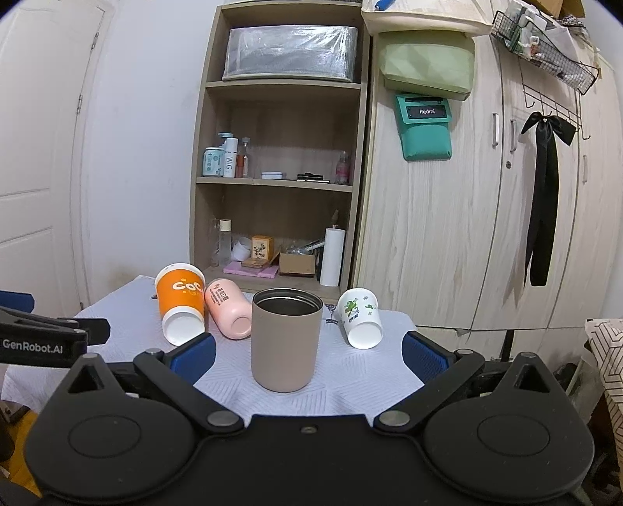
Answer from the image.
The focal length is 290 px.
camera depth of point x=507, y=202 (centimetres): 65.3
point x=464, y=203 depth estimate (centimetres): 66.9
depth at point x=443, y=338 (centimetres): 77.6
